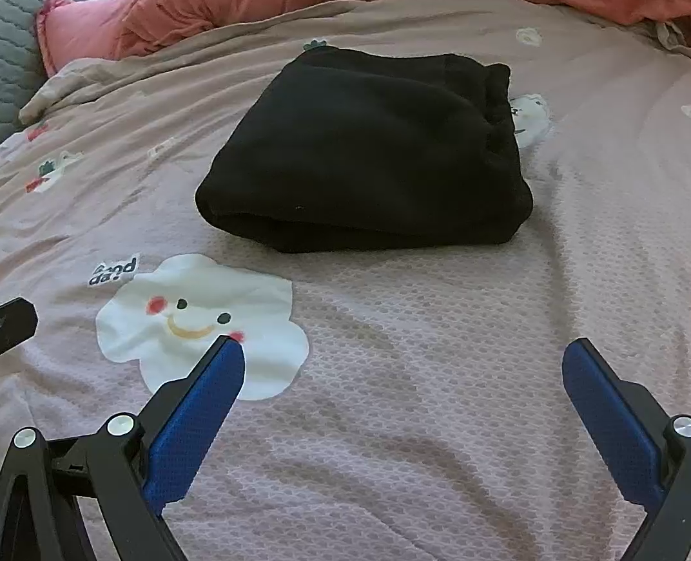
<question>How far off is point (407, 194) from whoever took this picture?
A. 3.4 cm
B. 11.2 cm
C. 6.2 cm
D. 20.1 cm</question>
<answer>D</answer>
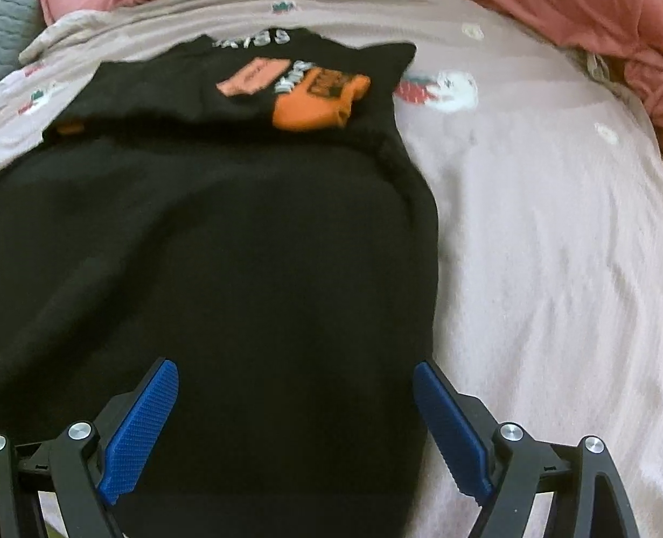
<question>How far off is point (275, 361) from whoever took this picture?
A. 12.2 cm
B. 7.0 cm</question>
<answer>A</answer>
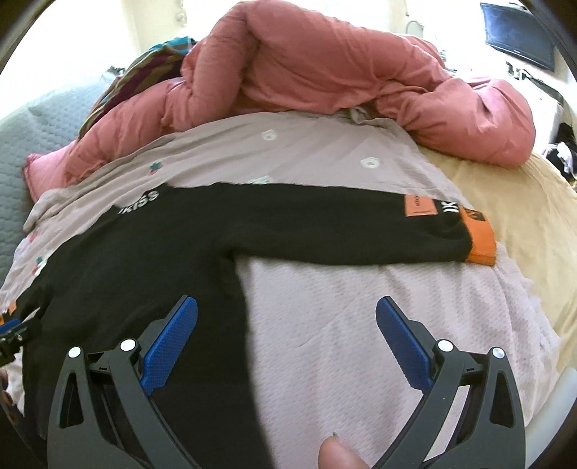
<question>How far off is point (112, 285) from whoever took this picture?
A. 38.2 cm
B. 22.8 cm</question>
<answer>B</answer>
